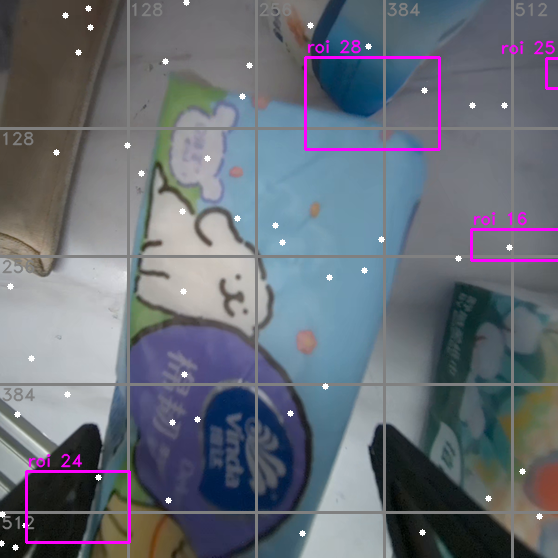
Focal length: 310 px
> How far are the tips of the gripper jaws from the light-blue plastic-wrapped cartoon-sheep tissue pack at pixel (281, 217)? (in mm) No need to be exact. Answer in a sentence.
Measured from the fingertips, the light-blue plastic-wrapped cartoon-sheep tissue pack at pixel (281, 217) is 69 millimetres away.
